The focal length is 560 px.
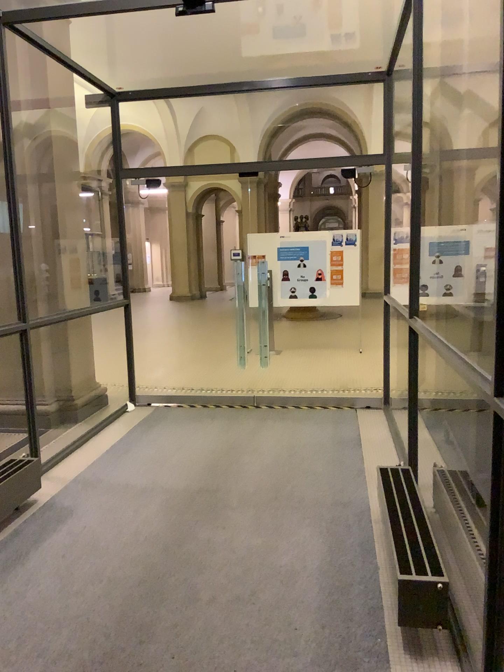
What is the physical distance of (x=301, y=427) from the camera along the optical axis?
4961mm

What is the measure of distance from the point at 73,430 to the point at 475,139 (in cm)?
419

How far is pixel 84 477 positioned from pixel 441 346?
277cm

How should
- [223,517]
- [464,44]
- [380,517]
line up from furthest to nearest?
[464,44] → [223,517] → [380,517]

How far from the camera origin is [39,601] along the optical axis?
2.60 metres

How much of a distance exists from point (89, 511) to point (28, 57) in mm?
3270

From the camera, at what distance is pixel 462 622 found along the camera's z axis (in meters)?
2.43

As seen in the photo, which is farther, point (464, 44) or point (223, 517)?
point (464, 44)

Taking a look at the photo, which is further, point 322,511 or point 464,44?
point 464,44

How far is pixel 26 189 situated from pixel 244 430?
2635 mm

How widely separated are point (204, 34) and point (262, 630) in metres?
4.02

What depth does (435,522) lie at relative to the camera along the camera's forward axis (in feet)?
9.76

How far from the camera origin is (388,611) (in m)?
2.38

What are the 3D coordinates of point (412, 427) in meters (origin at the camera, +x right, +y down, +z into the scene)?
(0.85, 0.52, 2.93)

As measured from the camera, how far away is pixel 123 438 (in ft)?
15.8

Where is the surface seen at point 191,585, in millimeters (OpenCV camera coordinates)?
(-286, 1237, 2686)

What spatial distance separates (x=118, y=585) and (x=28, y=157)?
3074mm

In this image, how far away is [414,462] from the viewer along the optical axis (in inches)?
114

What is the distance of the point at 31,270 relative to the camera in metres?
4.27

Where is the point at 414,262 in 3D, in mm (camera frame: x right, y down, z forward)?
(1057, -427, 3596)

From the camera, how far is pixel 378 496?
117 inches

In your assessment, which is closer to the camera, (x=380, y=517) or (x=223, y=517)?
(x=380, y=517)

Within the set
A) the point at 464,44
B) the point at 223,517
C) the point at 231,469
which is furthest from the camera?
the point at 464,44
